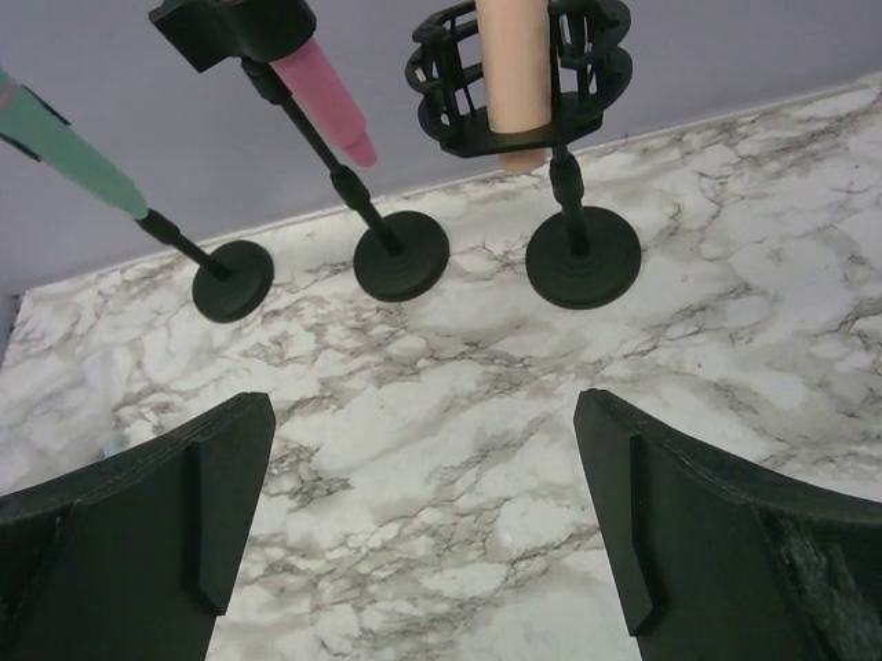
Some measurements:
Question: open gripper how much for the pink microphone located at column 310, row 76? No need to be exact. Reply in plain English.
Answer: The physical width of the pink microphone located at column 310, row 76 comes out to 3 cm.

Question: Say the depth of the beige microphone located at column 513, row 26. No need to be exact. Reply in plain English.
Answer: The beige microphone located at column 513, row 26 lies at roughly 24 cm from the camera.

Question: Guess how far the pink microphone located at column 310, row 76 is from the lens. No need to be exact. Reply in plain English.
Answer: In camera coordinates, the pink microphone located at column 310, row 76 has a depth of 35 cm.

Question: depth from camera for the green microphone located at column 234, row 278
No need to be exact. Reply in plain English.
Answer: The green microphone located at column 234, row 278 appears at a camera distance of 65 cm.

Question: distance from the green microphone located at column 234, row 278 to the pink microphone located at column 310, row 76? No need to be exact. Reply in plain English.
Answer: The actual distance between the green microphone located at column 234, row 278 and the pink microphone located at column 310, row 76 is close to 36 cm.

